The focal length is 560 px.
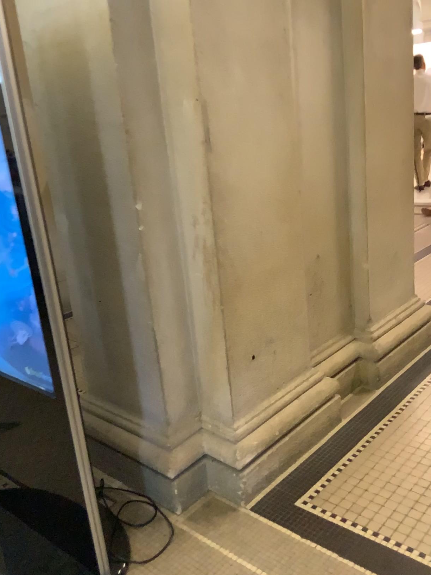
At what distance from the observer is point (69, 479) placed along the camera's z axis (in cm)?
239

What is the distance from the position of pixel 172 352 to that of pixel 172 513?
1.97 ft

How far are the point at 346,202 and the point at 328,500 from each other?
4.60ft

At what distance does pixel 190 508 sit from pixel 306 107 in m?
1.70

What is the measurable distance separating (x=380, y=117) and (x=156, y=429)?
5.94 ft

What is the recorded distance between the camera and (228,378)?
2.11 meters

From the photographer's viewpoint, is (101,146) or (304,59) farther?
(304,59)

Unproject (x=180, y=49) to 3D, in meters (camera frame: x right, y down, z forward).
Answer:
(-0.11, -0.76, 1.77)

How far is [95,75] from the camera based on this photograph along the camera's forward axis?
5.98ft

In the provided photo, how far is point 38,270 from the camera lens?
4.94ft

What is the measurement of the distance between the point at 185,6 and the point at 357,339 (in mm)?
1806

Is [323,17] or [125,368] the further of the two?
[323,17]

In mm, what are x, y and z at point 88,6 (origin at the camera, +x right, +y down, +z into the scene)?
(-407, -897, 1767)

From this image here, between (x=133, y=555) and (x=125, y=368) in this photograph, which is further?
(x=125, y=368)

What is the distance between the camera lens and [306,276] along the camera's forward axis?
2.46 meters

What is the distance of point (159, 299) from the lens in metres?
2.04

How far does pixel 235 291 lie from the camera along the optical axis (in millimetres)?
2071

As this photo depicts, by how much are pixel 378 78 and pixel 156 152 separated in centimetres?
135

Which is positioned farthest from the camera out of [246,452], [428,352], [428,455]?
[428,352]

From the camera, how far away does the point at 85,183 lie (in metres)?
2.05

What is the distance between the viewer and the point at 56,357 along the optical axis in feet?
5.25

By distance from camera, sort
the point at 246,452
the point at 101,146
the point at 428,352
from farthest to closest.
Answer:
the point at 428,352, the point at 246,452, the point at 101,146

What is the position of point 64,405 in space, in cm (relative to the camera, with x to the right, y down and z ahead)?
(-45, 35, 168)
